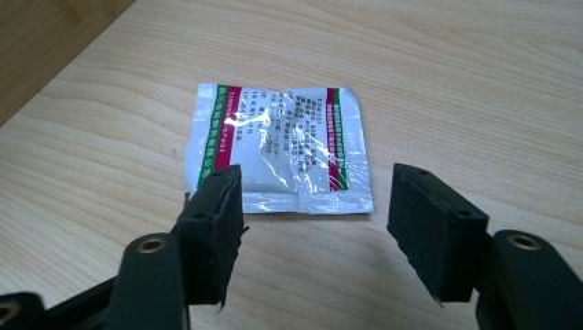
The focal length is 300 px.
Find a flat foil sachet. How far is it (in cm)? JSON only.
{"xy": [278, 147], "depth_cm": 13.4}
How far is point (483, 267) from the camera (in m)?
0.066
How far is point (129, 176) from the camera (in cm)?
14.4
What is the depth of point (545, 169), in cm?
12.7
